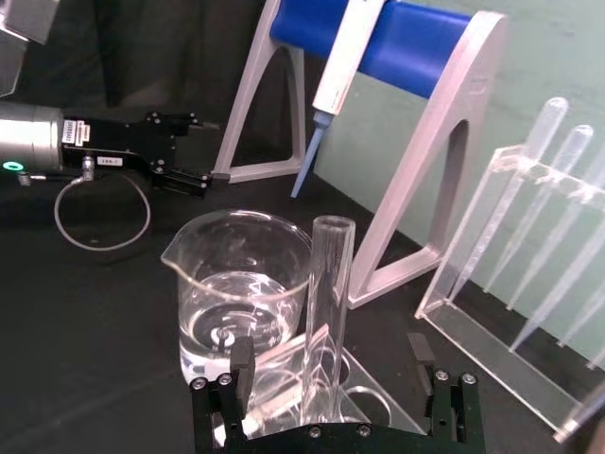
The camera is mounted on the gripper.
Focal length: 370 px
What distance separates the spot at [304, 210] from the spot at [435, 188]?
a. 0.650m b. 0.398m
b
How far is the spot at [496, 131] from me, looking through this camera?
a. 2.048m b. 1.178m c. 0.677m
c
What's the z-distance of the spot at [194, 226] from the camera?
a. 0.256m b. 0.964m c. 0.497m
a
I'd like the distance from the camera to the spot at [290, 245].
a. 0.180m b. 0.278m
b
Am I right that the spot at [249, 133] is closer to the camera than the spot at [304, 210], or not?
a. No b. Yes
a
What distance is the spot at [490, 324] from the camera at?
a. 0.398m b. 0.220m c. 0.722m d. 1.309m
a
From this vantage point, how far off is the spot at [435, 188]?
a. 1.285m b. 0.808m c. 2.042m d. 3.246m
b
Measure how far the spot at [249, 133] and the spot at [496, 131] are from each other.
a. 0.467m b. 0.812m
a
